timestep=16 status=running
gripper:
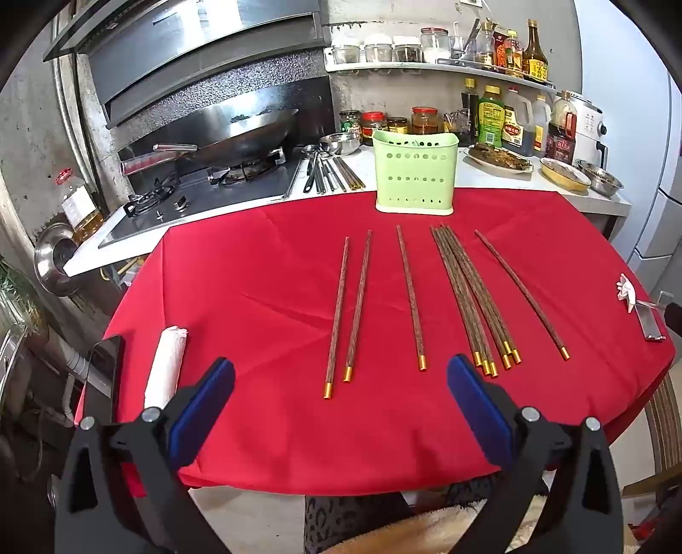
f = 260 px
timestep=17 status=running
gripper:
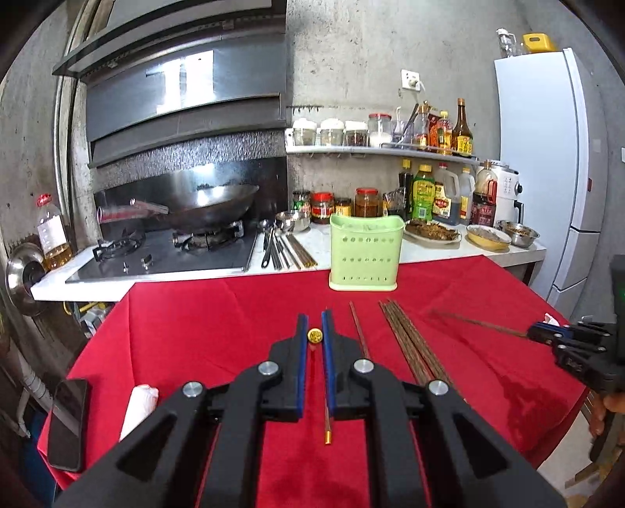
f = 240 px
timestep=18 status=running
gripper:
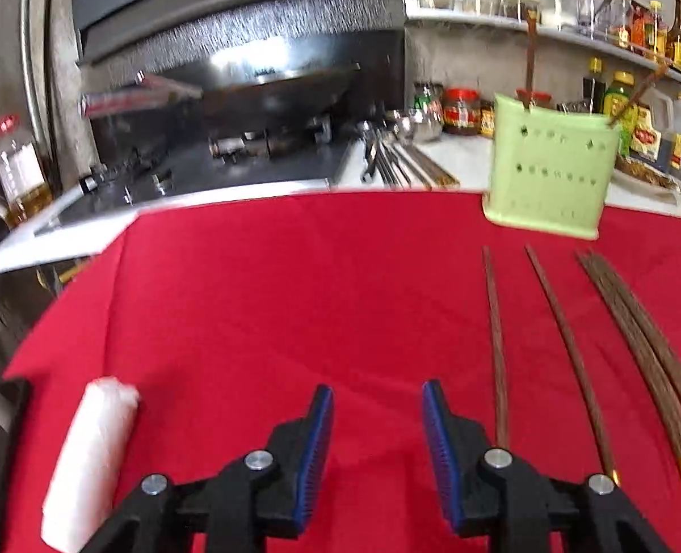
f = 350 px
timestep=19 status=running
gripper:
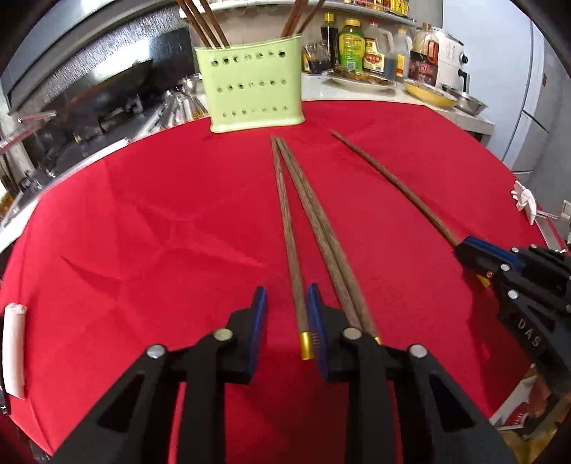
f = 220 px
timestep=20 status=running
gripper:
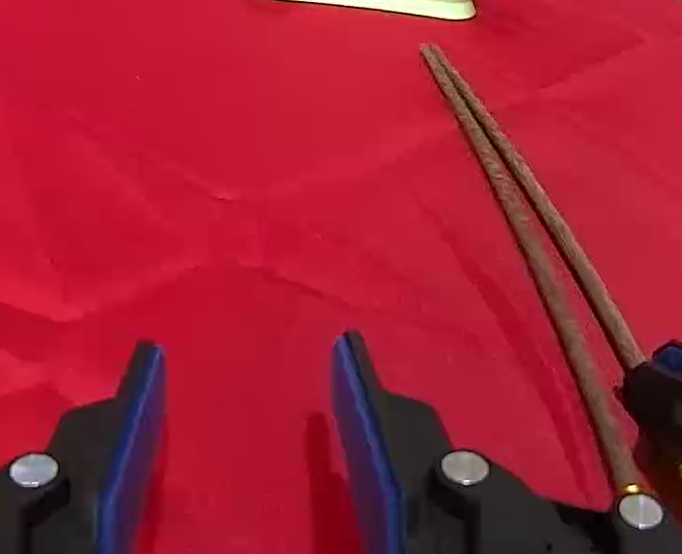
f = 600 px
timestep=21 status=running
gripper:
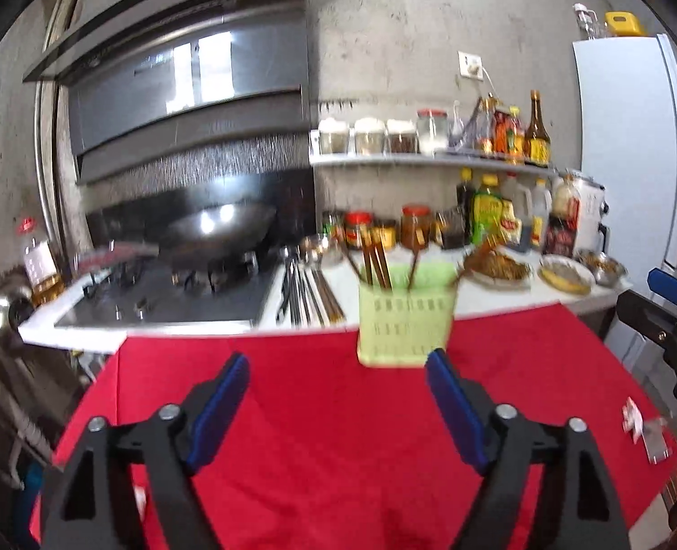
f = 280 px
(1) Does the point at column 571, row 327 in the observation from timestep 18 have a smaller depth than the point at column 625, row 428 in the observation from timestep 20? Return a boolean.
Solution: False
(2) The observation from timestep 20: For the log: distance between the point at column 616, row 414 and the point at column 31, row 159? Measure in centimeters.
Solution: 22.2 cm.
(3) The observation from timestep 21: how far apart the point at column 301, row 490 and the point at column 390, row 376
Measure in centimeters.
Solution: 21.1 cm.
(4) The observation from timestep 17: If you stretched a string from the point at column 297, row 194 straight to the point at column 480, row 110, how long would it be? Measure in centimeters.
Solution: 101.7 cm.
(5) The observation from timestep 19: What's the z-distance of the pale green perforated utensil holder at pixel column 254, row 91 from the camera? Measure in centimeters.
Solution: 24.6 cm.
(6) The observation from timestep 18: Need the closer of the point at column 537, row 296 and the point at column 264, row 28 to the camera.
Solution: The point at column 537, row 296.
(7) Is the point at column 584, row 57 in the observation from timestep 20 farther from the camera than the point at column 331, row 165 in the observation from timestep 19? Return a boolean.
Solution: True
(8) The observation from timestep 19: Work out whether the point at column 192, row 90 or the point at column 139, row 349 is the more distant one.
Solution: The point at column 192, row 90.
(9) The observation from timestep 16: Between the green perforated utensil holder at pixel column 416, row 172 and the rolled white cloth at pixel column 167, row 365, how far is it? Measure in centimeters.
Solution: 44.9 cm.
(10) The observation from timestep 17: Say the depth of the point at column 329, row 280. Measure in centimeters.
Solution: 51.2 cm.
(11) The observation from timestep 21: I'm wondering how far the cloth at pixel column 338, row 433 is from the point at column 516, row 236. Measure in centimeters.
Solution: 83.1 cm.
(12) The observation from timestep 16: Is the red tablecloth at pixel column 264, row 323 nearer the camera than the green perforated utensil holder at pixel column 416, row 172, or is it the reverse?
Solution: The red tablecloth.
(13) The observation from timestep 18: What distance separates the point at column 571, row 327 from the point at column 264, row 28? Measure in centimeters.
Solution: 87.2 cm.
